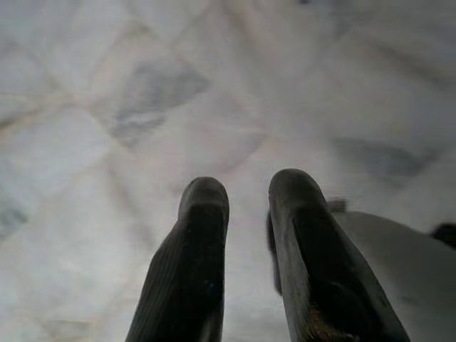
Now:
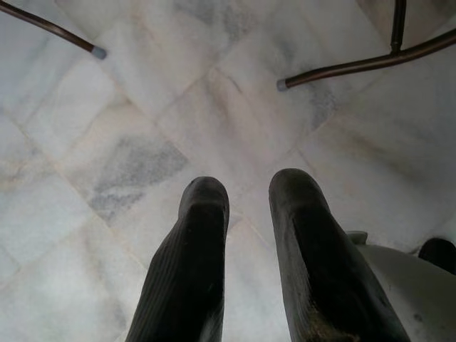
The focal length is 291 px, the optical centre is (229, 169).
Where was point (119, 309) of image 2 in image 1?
[147, 233]
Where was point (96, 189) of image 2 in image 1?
[116, 117]
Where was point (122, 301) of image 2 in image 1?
[150, 225]
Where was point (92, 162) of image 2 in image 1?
[112, 90]
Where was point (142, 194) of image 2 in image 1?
[164, 118]
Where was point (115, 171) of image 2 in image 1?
[136, 98]
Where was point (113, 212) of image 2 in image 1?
[135, 139]
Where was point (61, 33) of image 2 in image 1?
out of view
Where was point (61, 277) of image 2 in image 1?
[87, 207]
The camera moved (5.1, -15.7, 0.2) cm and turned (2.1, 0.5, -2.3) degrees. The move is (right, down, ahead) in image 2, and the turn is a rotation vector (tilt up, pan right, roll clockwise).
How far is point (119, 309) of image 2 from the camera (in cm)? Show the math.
In image 1: (147, 233)
Lens distortion: small
Without the rotation = (147, 233) rotated by (-2.1, -0.5, 2.3) degrees = (141, 241)
Parallax in y = 241 - 309 = -68 px
Pixels from centre = 241 - 169 = 72 px
Depth = (focal length * move down - pixels from centre * move ahead) / parallax = (291 * (-15.7) - 72 * 0.2) / (-68) = (-4568.7 - 14.4) / (-68) = -4583.1 / (-68) = 67.4 cm
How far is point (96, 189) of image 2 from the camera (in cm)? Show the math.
In image 1: (116, 117)
Lens distortion: small
Without the rotation = (116, 117) rotated by (-2.1, -0.5, 2.3) degrees = (116, 123)
Parallax in y = 123 - 189 = -66 px
Pixels from centre = 123 - 169 = -46 px
Depth = (focal length * move down - pixels from centre * move ahead) / parallax = (291 * (-15.7) - (-46) * 0.2) / (-66) = (-4568.7 - (-9.2)) / (-66) = -4559.5 / (-66) = 69.1 cm
